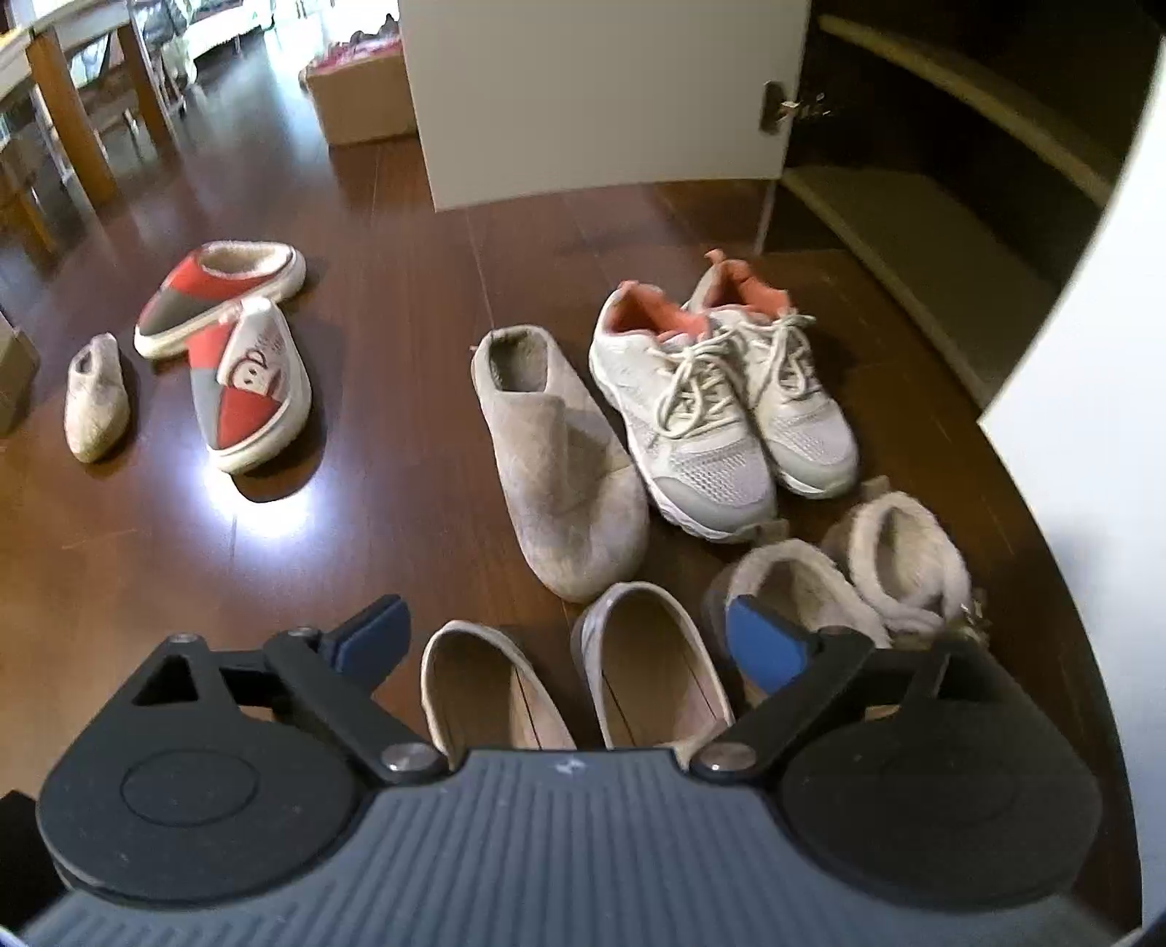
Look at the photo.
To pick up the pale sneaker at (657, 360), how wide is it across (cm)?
9.5 cm.
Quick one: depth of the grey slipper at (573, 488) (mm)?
400 mm.
